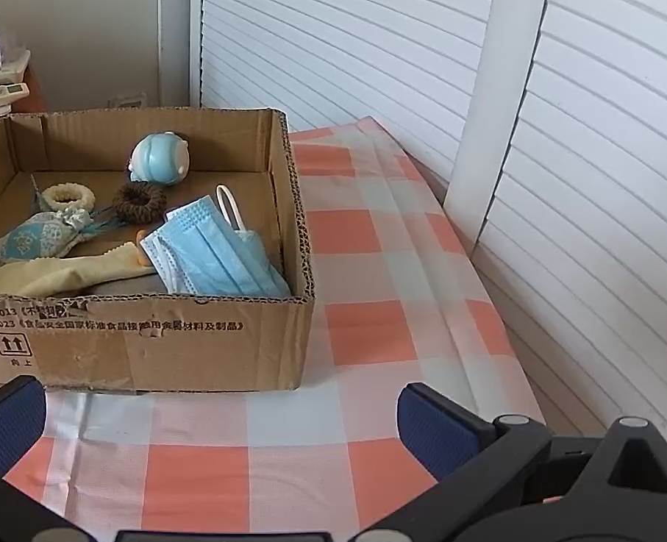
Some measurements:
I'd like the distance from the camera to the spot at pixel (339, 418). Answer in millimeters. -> about 315 mm
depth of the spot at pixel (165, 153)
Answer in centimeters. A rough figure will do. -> about 42 cm
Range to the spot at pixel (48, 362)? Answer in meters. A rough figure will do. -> about 0.27 m
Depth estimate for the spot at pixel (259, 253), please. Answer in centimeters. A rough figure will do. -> about 31 cm
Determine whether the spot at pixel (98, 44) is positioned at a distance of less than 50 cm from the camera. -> no
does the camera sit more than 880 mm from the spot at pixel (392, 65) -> no
